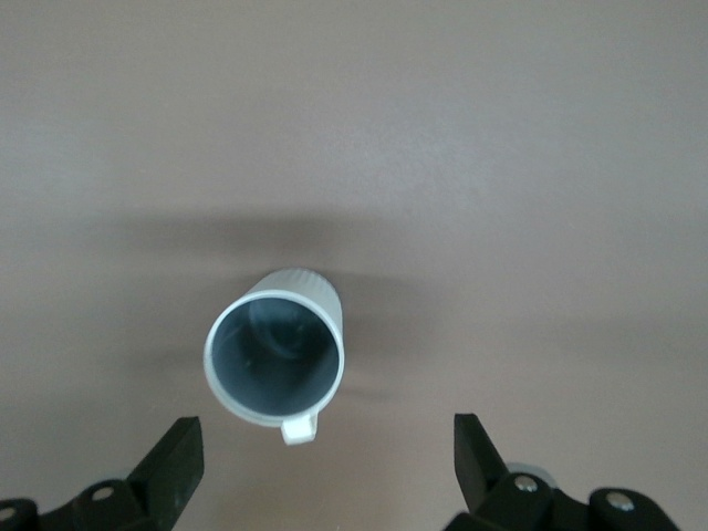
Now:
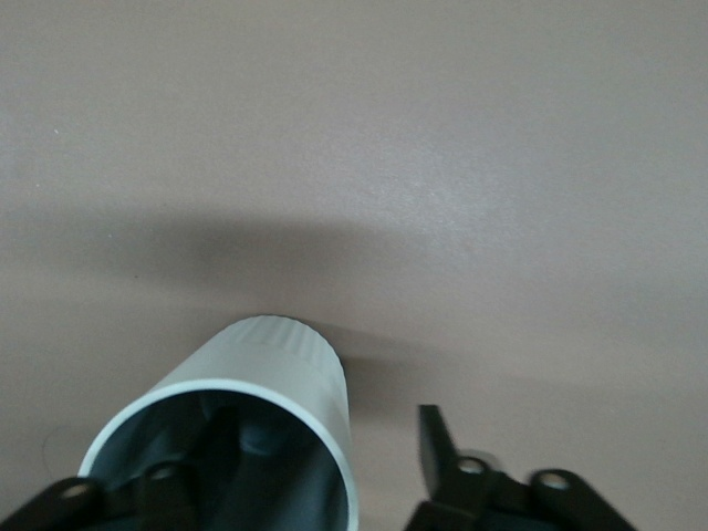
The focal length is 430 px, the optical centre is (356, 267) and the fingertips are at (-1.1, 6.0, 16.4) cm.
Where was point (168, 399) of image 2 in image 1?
[245, 305]
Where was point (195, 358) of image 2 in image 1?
[253, 290]
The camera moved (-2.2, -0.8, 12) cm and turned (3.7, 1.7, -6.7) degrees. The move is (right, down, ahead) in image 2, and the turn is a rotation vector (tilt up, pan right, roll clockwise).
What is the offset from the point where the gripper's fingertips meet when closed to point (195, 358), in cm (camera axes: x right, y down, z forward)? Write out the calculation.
In image 1: (253, 290)
Lens distortion: small
Corrected for the turn = (253, 290) rotated by (-3.7, -1.7, 6.7) degrees = (235, 305)
Shift in y = 305 - 358 = -53 px
Pixels from centre = 305 - 267 = 38 px
Depth = (focal length * move down - pixels from centre * move ahead) / shift = (430 * (-0.8) - 38 * 12) / (-53) = (-344 - 456) / (-53) = -800 / (-53) = 15.1 cm
Right of the camera = (x - centre x) * depth / focal length = (195 - 356) * 15.1 / 430 = -5.7 cm
Down from the camera = (y - centre y) * depth / focal length = (358 - 267) * 15.1 / 430 = 3.2 cm
Offset = (right, down, depth) - fingertips = (-5.7, 3.2, 15.1) - (-1.1, 6.0, 16.4) = (-4.6, -2.8, -1.3) cm
Between the fingers? no
